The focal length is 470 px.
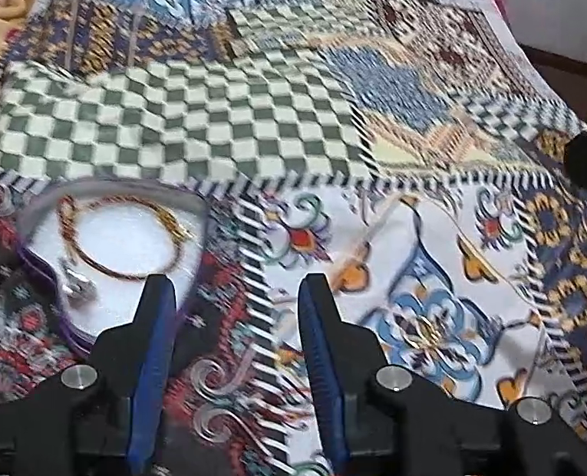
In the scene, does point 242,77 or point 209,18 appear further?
point 209,18

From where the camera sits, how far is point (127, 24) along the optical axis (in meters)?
0.44

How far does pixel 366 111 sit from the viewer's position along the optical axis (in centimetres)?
34.0

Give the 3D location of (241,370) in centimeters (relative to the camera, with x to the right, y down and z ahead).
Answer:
(-2.4, 6.6, 22.5)

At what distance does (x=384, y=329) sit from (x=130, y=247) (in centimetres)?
14.5

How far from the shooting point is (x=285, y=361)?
0.23 m

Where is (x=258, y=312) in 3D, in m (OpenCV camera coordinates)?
(-0.018, 0.039, 0.246)

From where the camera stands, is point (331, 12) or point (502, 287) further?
point (331, 12)

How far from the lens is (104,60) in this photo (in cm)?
39.7

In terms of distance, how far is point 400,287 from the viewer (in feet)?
0.89

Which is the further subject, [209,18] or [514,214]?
[209,18]

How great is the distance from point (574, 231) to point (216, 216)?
265 mm

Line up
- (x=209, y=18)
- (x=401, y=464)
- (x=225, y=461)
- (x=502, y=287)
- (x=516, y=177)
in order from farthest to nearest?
(x=209, y=18) → (x=516, y=177) → (x=502, y=287) → (x=225, y=461) → (x=401, y=464)

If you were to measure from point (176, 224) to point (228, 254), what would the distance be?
3.7 centimetres

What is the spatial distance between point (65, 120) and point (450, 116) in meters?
0.31

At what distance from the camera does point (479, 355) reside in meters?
0.27

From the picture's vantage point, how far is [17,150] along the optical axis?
0.24 metres

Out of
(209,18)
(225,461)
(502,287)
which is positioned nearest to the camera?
(225,461)

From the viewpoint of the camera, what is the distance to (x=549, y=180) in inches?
13.37

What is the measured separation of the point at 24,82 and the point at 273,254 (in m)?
0.21

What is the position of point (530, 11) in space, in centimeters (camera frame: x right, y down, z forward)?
(103.6, -90.1, 164.6)

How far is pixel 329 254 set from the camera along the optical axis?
10.78 inches

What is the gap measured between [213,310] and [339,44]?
0.976ft
